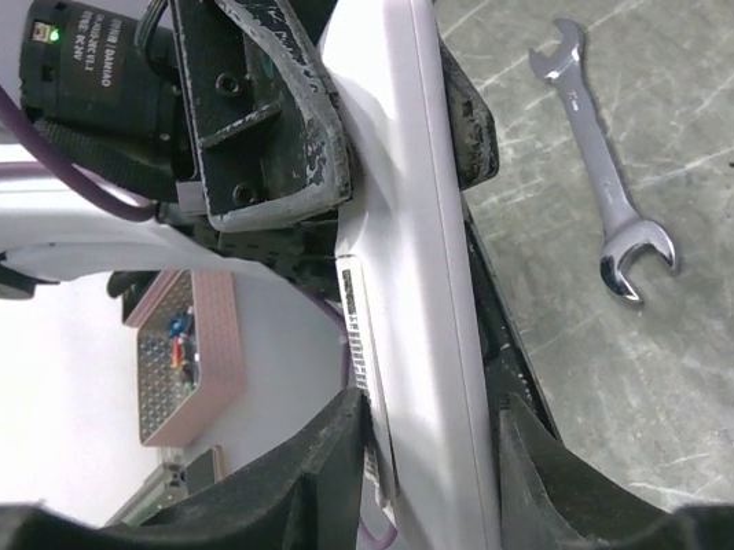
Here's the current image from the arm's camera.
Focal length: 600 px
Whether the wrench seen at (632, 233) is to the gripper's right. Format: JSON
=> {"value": true}
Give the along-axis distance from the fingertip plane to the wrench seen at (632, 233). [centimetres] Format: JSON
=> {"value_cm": 19.2}
